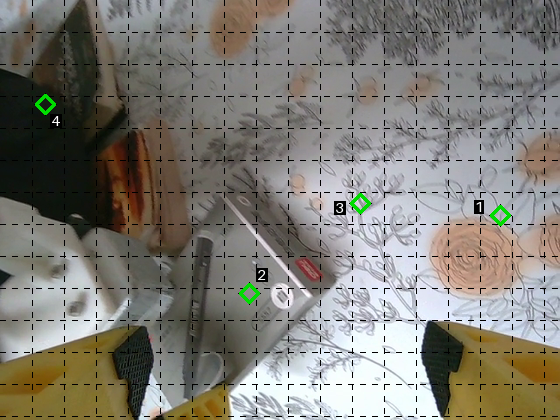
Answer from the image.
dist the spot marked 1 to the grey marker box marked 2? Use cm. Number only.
13.7

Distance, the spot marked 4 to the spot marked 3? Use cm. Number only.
29.3

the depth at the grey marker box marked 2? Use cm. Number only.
19.9

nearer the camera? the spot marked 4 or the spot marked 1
spot marked 1

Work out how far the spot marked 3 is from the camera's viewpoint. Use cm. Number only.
19.9

